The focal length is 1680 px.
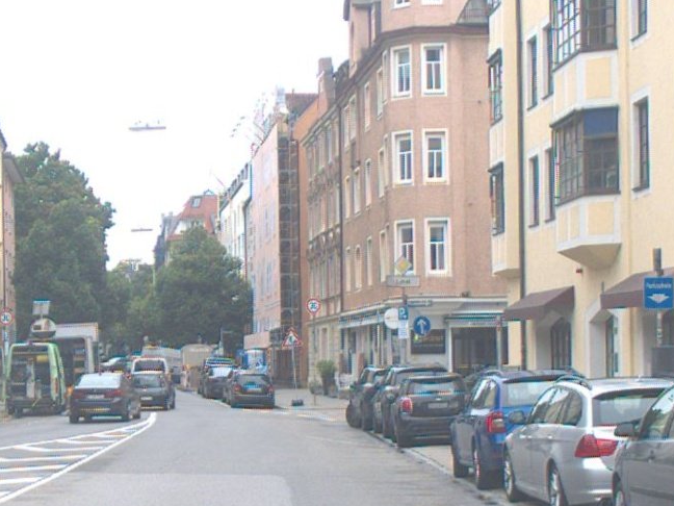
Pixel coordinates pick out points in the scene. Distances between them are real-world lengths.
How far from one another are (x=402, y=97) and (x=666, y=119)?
3177cm

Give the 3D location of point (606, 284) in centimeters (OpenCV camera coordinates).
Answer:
(637, 73, 4088)

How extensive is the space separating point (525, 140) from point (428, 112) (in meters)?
18.0

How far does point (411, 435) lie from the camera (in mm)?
34418

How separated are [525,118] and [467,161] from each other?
18.3 meters

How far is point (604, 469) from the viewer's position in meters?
16.7

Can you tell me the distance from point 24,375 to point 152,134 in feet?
32.0

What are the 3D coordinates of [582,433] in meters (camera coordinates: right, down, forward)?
(2.44, 1.73, 17.04)

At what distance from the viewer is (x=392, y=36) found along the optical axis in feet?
222

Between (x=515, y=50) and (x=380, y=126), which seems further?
(x=380, y=126)

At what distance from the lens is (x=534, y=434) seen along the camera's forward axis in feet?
61.0

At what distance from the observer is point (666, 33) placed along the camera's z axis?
3650cm

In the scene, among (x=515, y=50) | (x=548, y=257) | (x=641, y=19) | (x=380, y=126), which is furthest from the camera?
(x=380, y=126)

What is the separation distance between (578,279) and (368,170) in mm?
33980

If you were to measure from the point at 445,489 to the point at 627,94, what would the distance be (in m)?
18.7

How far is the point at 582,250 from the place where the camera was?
4064 cm

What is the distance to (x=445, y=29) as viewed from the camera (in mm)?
67374

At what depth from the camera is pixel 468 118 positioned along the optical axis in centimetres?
6783

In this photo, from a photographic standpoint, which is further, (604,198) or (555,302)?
(555,302)

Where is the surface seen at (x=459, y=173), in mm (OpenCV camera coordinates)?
(4781, -2982, 67426)

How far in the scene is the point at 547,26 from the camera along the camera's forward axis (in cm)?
4664

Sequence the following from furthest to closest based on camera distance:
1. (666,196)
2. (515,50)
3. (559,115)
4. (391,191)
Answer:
(391,191) → (515,50) → (559,115) → (666,196)

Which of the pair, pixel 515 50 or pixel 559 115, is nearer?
pixel 559 115
